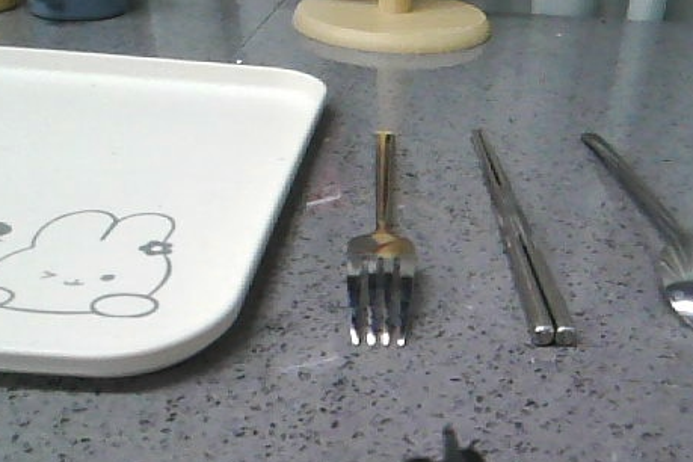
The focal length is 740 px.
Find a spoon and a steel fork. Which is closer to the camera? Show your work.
Spoon: pixel (680, 242), depth ~ 29.3 cm
Steel fork: pixel (379, 252), depth ~ 25.7 cm
Depths: 25.7 < 29.3
Closer to the camera: steel fork
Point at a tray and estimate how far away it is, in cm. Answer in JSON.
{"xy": [107, 207], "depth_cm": 29.8}
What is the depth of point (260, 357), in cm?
22.7
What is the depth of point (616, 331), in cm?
25.1
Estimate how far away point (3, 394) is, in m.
0.206
